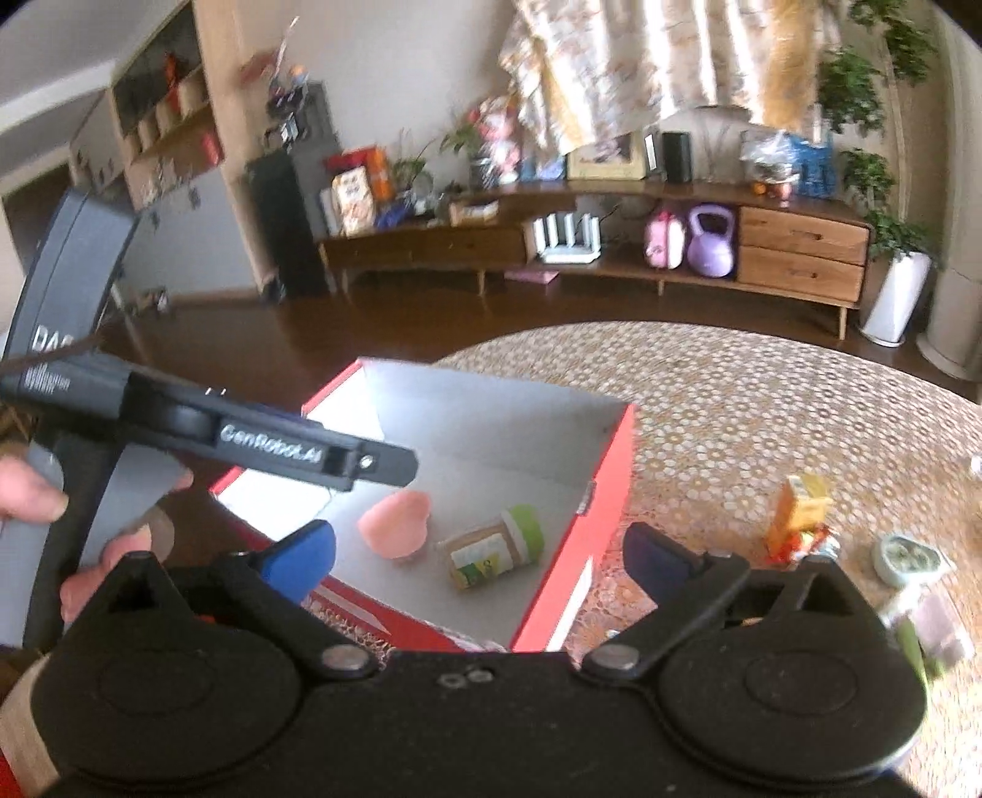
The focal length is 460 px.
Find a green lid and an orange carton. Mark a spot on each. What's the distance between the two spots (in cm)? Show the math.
Green lid: pixel (527, 532), depth ~ 33.6 cm
Orange carton: pixel (801, 510), depth ~ 26.9 cm
Gap across the image ~ 19.9 cm
Depth gap = 33.6 - 26.9 = 6.7 cm
Distance = sqrt(gap across the image**2 + depth gap**2) = sqrt(19.9**2 + 6.7**2) = 21.0 cm
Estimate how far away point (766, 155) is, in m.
1.186
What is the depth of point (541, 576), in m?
0.345
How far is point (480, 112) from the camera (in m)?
1.689
